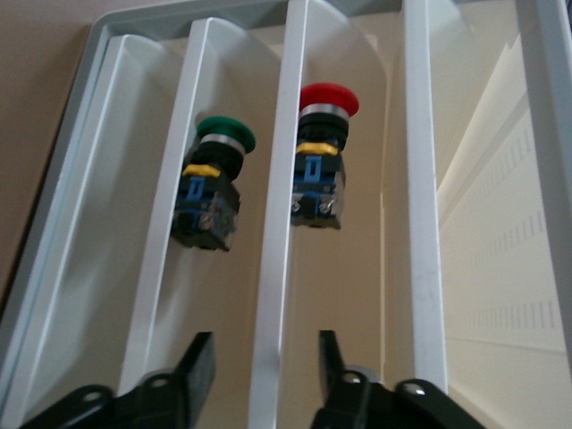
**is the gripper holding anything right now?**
no, the gripper's fingers are open and empty.

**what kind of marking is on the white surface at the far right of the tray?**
it has rows of short, evenly spaced lines or slots.

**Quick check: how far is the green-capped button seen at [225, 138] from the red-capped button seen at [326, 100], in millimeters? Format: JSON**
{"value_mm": 63}

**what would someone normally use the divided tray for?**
it's normally used for keeping small items sorted and organized.

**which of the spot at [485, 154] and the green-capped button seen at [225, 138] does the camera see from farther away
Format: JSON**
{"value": "spot at [485, 154]"}

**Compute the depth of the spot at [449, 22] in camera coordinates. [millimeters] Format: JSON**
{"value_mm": 204}

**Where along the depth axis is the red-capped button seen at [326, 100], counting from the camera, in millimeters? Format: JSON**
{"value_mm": 191}

